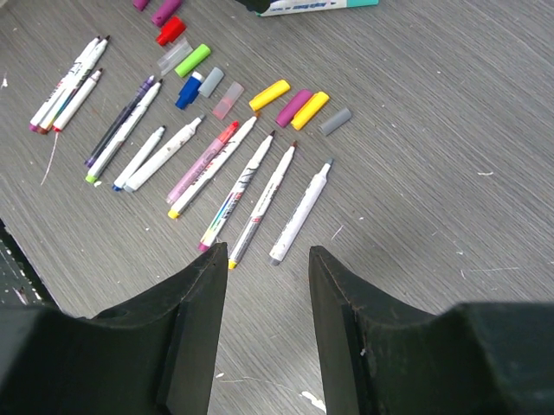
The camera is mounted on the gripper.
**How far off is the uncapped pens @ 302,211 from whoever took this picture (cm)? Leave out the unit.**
31

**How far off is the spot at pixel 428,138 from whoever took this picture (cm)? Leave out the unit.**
30

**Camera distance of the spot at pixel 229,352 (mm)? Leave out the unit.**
314

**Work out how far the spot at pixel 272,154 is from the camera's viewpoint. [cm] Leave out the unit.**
33

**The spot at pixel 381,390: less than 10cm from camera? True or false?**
true

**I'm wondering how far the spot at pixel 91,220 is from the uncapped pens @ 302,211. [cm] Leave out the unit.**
23

